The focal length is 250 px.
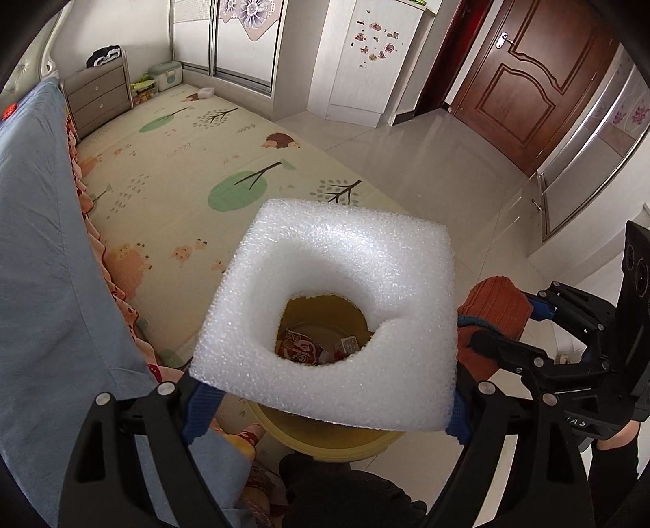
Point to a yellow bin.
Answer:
(325, 440)

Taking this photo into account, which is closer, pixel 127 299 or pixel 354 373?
pixel 354 373

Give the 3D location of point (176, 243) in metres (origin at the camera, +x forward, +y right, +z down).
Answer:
(0.614, -0.424, -0.081)

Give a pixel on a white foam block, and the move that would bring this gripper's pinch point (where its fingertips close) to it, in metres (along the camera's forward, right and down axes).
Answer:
(336, 313), offset (0.406, 0.023, 0.055)

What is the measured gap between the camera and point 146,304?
51.7 cm

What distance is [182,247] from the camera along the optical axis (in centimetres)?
61.3

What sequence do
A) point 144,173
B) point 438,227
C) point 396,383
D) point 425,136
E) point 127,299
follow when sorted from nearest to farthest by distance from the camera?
1. point 396,383
2. point 438,227
3. point 127,299
4. point 144,173
5. point 425,136

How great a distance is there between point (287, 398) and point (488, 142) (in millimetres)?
2339

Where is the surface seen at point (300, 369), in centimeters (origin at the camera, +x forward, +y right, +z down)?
(6.7, -0.7, 2.8)

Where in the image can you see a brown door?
(523, 81)

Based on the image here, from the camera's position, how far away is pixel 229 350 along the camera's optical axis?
70 mm

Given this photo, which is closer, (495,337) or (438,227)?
(438,227)

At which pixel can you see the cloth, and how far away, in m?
(492, 308), 0.135 m

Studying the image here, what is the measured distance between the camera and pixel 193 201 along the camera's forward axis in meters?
0.692

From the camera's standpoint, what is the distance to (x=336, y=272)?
0.320ft

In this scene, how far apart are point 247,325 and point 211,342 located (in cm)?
1.4

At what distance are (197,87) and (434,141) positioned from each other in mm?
1524

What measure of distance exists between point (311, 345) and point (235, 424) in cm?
25.5

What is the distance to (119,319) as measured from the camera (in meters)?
0.282

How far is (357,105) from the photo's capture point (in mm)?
1014

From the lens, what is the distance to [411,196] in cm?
91.9
